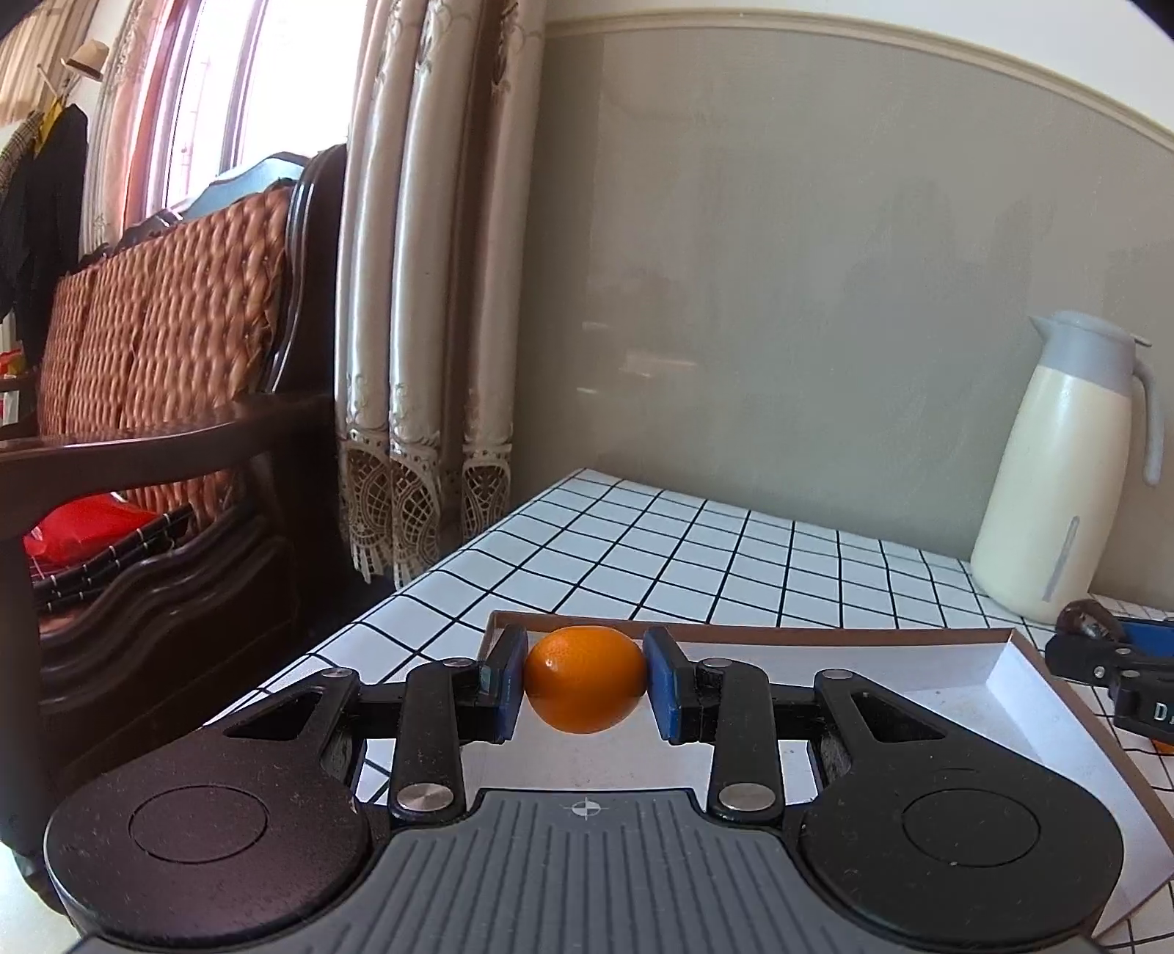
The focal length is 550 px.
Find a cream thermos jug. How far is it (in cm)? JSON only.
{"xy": [1041, 541], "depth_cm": 35.3}
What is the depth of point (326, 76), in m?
0.777
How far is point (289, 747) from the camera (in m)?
0.065
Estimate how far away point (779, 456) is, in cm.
56.1
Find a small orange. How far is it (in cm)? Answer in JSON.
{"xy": [585, 674], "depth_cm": 12.4}
